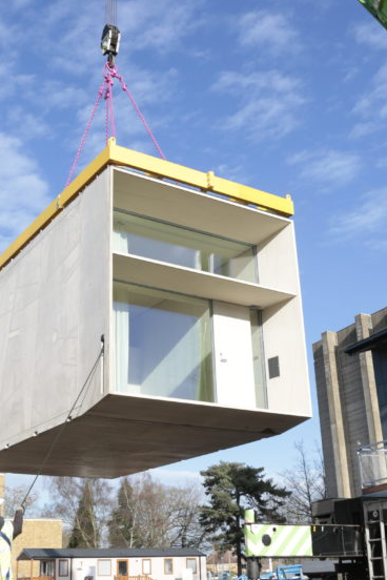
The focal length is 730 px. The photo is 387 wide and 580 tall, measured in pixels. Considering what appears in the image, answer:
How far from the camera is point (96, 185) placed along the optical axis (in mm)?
10444

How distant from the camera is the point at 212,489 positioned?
49598 millimetres

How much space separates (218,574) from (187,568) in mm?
14922

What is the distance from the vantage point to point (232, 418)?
35.4 ft

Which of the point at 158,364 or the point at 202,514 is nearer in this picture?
the point at 158,364

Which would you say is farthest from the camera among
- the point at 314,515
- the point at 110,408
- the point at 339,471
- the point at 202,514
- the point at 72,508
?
the point at 72,508

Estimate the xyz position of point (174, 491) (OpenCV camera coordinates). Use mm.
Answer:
(-1677, 17274, 62722)

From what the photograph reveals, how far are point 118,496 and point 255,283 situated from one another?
49875 millimetres

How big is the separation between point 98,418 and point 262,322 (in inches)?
128

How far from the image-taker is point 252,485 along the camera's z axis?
1936 inches

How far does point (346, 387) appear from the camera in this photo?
36.0m

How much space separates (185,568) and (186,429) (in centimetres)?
3060

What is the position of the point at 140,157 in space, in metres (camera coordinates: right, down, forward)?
(-0.76, -1.91, 10.46)

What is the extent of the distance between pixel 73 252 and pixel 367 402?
25750 millimetres

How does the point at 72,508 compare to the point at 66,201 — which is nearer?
the point at 66,201

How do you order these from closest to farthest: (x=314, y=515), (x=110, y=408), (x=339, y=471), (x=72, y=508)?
(x=110, y=408) → (x=314, y=515) → (x=339, y=471) → (x=72, y=508)

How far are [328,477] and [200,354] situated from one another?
26.8m

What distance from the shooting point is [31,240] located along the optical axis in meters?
12.6

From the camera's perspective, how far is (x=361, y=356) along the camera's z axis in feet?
116

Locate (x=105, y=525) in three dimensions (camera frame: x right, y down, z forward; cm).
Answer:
(-686, 1843, 5704)

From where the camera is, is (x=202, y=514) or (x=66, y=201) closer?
(x=66, y=201)

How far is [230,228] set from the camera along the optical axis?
11.8 meters

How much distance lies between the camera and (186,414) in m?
10.4
